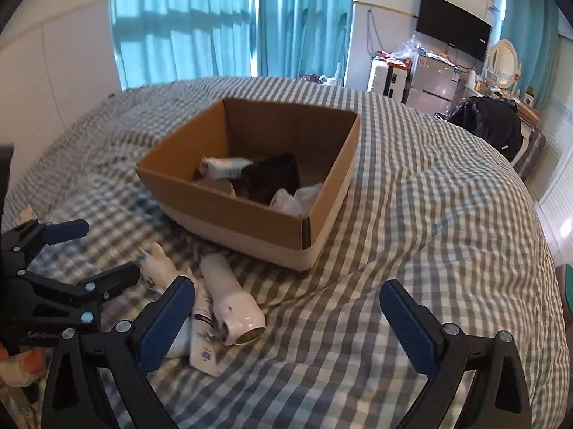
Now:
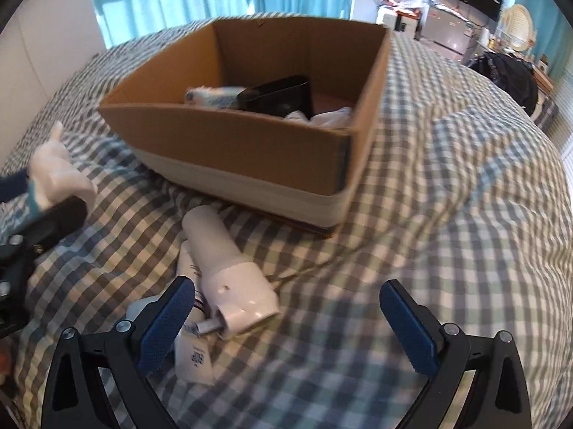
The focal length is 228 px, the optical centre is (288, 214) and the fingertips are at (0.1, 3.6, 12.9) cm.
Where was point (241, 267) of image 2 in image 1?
[241, 296]
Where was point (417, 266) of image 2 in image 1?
[368, 298]
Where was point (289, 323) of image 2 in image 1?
[275, 335]
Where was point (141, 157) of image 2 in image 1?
[166, 210]
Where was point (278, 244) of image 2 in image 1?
[269, 282]
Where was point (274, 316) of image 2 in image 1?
[263, 330]
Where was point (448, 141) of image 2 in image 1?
[409, 200]
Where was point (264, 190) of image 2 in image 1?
[259, 244]
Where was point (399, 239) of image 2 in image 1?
[357, 279]
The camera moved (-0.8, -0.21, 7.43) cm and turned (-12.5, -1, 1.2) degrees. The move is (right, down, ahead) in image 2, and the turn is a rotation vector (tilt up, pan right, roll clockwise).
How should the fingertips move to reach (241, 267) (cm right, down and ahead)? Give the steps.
In image 1: (241, 296)
Lens distortion: too large to triangulate
Depth: about 13.9 cm
Right of the camera: about -2.9 cm
Down from the camera: about 3.4 cm
Offset = (right, down, depth) - fingertips = (-2.9, 3.4, 13.9) - (0.1, 3.6, 12.9) = (-3.0, -0.2, 1.0) cm
Is that point where the fingertips would close? maybe
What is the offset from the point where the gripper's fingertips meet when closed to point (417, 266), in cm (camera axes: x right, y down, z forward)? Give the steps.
In image 1: (368, 298)
Lens distortion: too large to triangulate
Depth: about 13.5 cm
Right of the camera: about 8.9 cm
Down from the camera: about 3.6 cm
Offset = (right, down, depth) - fingertips = (8.9, 3.6, 13.5) - (0.1, 3.6, 12.9) = (8.8, 0.0, 0.6) cm
Is that point where the fingertips would close? no
